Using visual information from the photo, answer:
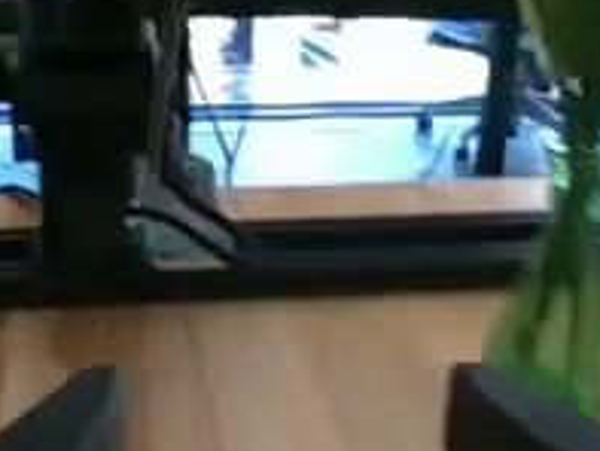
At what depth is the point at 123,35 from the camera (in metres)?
0.467

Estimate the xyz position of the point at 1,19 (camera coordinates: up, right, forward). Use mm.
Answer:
(192, -280, 902)

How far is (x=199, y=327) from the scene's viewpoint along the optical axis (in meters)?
0.533

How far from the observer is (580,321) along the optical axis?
1.507 feet

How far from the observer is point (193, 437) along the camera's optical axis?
0.439 meters

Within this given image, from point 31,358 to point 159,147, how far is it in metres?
0.133

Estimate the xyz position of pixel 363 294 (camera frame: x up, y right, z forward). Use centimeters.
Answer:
(-4.0, 3.6, 58.2)

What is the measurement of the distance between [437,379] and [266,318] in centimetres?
10.3

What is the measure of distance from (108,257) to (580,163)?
257mm

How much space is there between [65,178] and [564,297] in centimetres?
26.0

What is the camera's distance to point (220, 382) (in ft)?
1.588

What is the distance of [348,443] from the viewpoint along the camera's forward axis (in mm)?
442

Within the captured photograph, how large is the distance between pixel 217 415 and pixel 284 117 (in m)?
3.040

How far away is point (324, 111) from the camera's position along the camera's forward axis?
347.5 centimetres

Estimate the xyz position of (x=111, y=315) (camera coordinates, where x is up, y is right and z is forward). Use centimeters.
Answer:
(-5.0, -10.6, 54.2)

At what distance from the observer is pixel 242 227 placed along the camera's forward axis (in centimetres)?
61.5

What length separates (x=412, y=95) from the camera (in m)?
3.522
